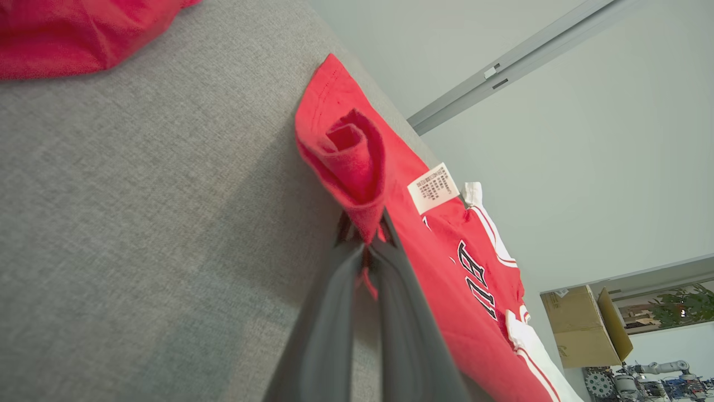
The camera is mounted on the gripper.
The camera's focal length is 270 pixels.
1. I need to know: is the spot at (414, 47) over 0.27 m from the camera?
Yes.
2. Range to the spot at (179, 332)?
0.097 m.
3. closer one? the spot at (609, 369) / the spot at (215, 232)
The spot at (215, 232).
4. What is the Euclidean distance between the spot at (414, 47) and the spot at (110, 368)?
0.638 m.
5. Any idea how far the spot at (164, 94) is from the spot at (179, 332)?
0.103 m.
